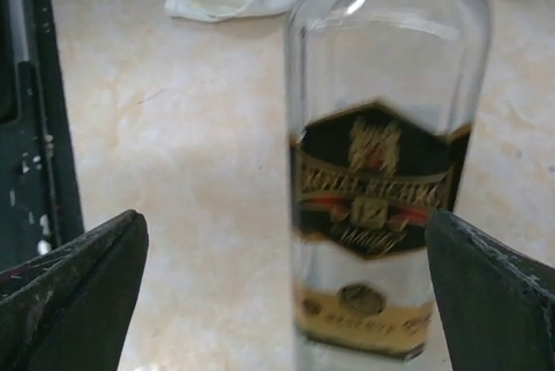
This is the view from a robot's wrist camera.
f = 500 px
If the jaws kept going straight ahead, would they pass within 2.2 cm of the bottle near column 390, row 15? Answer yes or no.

no

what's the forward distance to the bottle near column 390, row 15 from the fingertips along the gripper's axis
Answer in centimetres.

4.9 cm

